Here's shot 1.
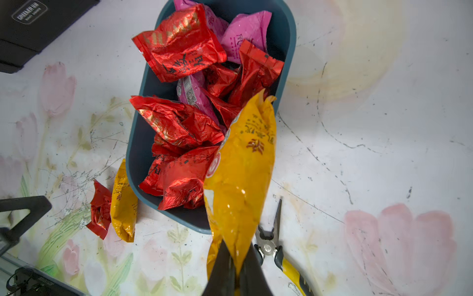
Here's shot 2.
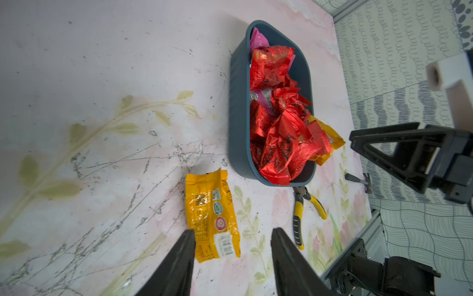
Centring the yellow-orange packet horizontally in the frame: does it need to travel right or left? left
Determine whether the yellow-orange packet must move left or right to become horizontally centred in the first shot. right
